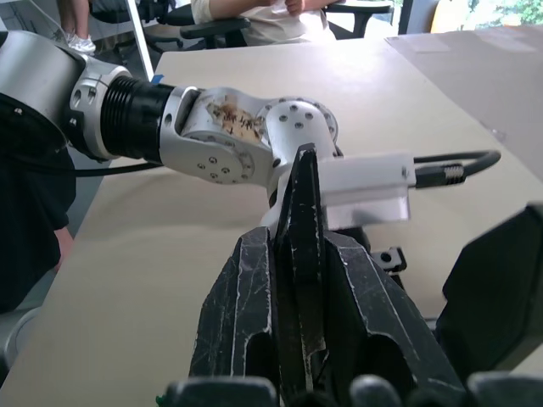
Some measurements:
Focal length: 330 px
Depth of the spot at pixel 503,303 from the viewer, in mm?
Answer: 83
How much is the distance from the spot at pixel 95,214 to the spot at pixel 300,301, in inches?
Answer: 9.8
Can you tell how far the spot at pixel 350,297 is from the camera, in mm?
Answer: 64
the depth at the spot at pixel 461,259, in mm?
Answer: 92
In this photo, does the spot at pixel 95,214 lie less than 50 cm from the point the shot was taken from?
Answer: yes
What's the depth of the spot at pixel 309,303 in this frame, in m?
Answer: 0.076
